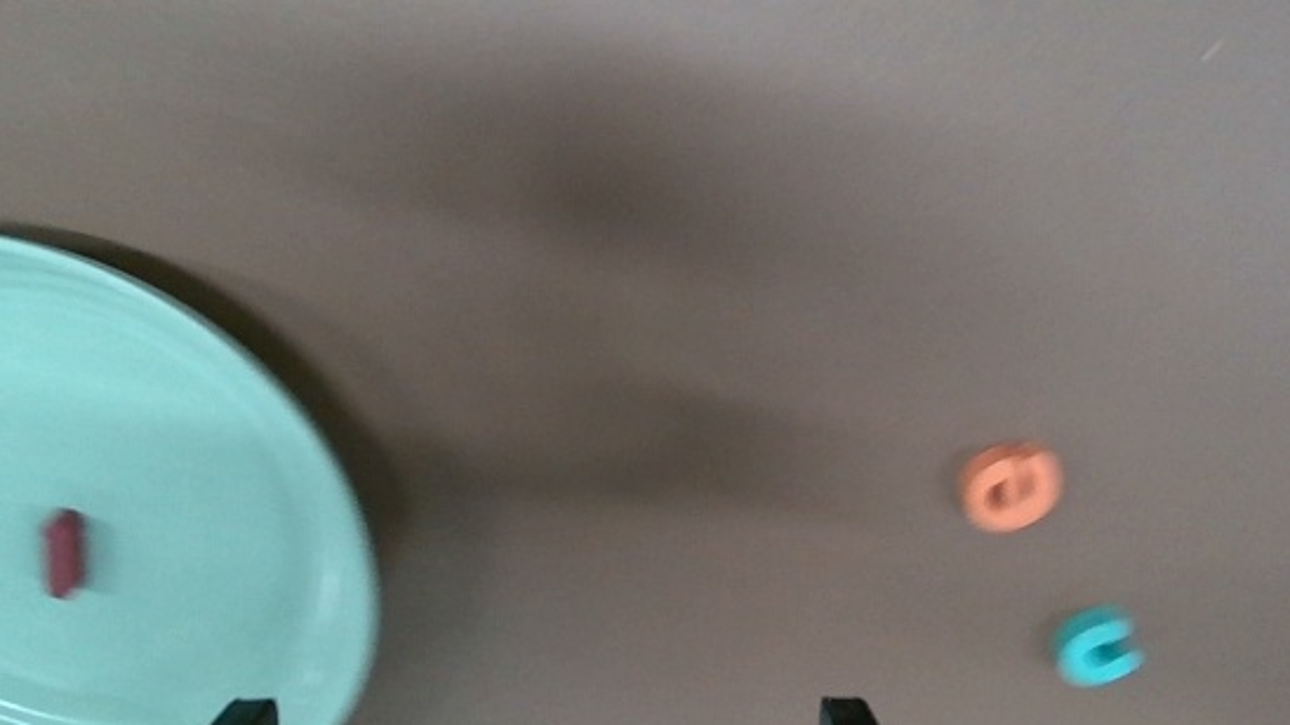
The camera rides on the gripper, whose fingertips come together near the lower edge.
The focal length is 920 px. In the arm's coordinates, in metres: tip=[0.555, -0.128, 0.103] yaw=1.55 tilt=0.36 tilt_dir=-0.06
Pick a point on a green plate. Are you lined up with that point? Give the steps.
Green plate: at (203, 481)
Where the gripper would land: (577, 424)
Offset right in the image ≈ -0.110 m
Offset up in the image ≈ -0.014 m
Image right, in the arm's axes = (cos(yaw), sin(yaw)) = (cos(1.55), sin(1.55)) = (0.021, 1.000)
Image up, in the arm's axes = (-sin(yaw), cos(yaw)) = (-1.000, 0.021)
Move = offset right * image right + offset up * image up = -0.110 * (0.021, 1.000) + (-0.014) * (-1.000, 0.021) = (0.012, -0.110) m
New position = tip + move = (0.555, -0.128) + (0.012, -0.110) = (0.567, -0.238) m
Distance to move = sqrt(0.012^2 + (-0.110)^2) = 0.111 m
Lined up (within 0.02 m)? 0.111 >= 0.02, so no
